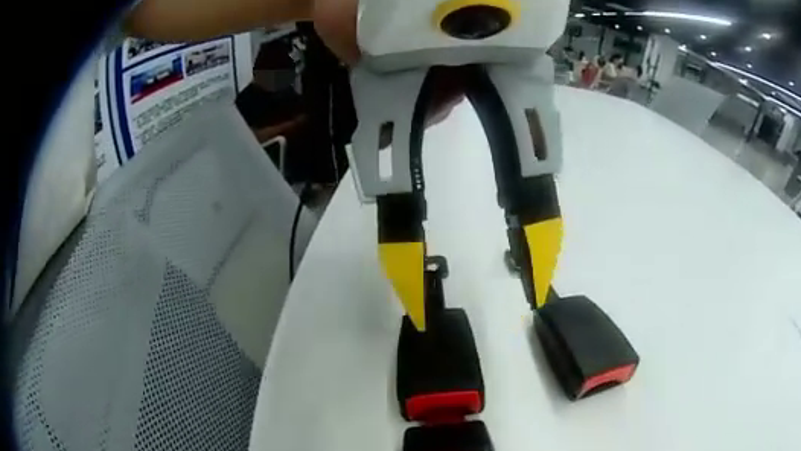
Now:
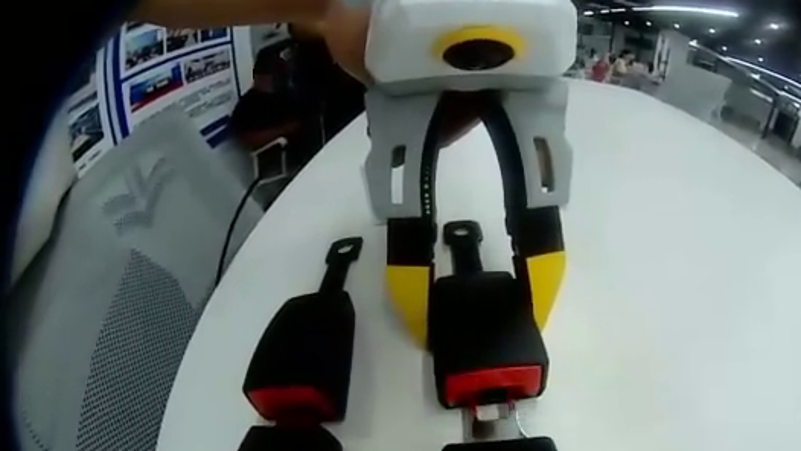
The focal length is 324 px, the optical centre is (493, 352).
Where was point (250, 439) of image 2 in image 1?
[416, 436]
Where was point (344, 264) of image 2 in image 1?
[440, 281]
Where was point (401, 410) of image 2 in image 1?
[522, 405]
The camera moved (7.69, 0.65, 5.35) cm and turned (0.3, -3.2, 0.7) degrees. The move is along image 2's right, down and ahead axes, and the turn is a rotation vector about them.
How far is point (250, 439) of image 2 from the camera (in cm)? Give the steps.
Match in image 1: (416, 436)
Lens distortion: too large to triangulate
Depth by eye ≈ 11.0 cm
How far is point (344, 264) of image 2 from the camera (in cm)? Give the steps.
Match in image 1: (440, 281)
Lens distortion: too large to triangulate
Depth by eye ≈ 20.9 cm
